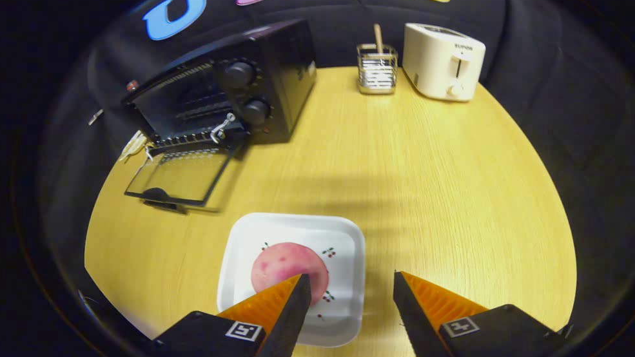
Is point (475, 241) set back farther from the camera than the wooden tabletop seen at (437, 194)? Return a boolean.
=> false
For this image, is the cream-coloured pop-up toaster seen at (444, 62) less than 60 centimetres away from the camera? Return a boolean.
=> true
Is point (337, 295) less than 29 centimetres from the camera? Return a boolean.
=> true
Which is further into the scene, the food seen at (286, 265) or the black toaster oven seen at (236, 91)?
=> the black toaster oven
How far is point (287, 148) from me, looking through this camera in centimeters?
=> 32.7 centimetres
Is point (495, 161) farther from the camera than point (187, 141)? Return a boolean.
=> false
